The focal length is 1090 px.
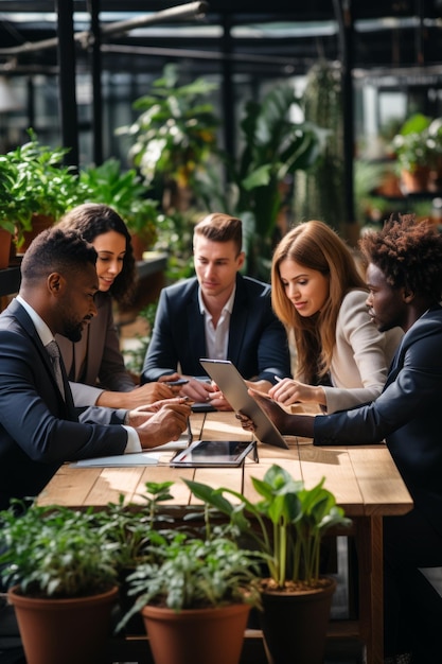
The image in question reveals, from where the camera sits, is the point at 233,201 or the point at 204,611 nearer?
the point at 204,611

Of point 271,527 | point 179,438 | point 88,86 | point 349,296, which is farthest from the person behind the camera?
point 88,86

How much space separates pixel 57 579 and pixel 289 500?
0.52 m

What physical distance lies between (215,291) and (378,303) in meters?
1.17

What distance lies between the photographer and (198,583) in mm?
2150

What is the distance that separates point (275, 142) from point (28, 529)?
6019mm

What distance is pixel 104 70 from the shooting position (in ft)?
37.6

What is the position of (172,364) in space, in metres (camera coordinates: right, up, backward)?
(-0.20, -0.13, -4.46)

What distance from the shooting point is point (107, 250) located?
4.19 metres

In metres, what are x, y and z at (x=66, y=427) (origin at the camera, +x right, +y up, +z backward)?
(-0.41, -0.25, -2.85)

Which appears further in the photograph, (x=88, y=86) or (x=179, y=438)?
(x=88, y=86)

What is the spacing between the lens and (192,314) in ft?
14.5

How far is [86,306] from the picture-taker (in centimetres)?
311

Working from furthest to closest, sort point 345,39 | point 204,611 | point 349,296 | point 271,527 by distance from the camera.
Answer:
point 345,39
point 349,296
point 271,527
point 204,611

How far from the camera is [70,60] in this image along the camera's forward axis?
486 centimetres

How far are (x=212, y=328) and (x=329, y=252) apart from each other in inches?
29.2

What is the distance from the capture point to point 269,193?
768 centimetres

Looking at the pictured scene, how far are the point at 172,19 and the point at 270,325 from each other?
76.4 inches

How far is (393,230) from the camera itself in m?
3.32

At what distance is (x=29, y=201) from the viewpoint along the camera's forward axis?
3855 mm

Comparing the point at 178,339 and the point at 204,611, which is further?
the point at 178,339

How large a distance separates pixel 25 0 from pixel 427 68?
3856 mm

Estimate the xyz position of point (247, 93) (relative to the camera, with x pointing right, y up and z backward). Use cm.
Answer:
(32, 289, -1320)
